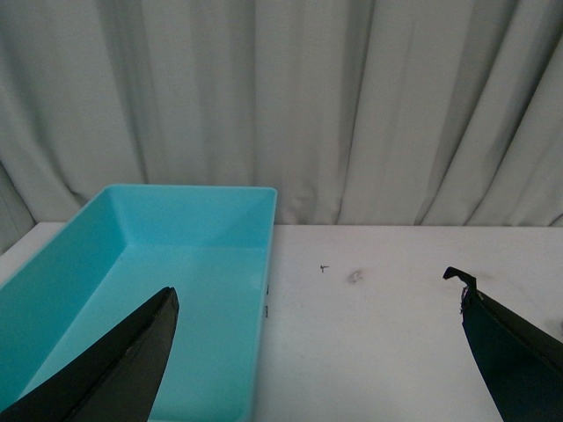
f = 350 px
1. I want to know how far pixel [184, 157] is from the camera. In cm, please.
~50.9 cm
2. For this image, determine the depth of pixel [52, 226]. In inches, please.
~23.1 in
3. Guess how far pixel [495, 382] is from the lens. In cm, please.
~8.6 cm
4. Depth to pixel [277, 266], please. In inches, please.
~19.9 in
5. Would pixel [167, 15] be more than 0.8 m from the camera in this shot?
No
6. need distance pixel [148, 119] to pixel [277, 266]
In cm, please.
~27.4 cm
